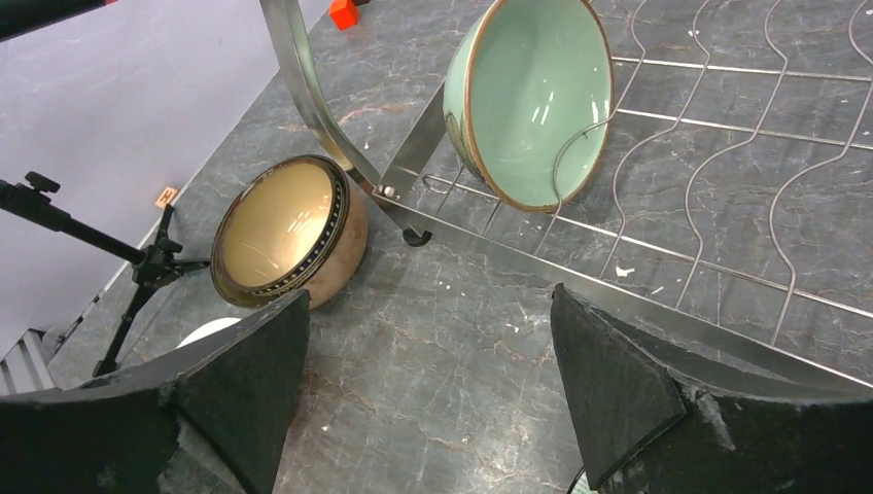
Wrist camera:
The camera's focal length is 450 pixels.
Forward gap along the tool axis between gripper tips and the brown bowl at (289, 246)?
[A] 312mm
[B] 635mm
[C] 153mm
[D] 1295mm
[C] 153mm
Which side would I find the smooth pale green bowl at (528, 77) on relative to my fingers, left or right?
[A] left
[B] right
[B] right
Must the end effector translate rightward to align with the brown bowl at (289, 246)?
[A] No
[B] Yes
[A] No
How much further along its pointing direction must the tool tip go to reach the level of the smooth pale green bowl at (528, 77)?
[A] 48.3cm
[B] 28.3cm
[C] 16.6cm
[C] 16.6cm
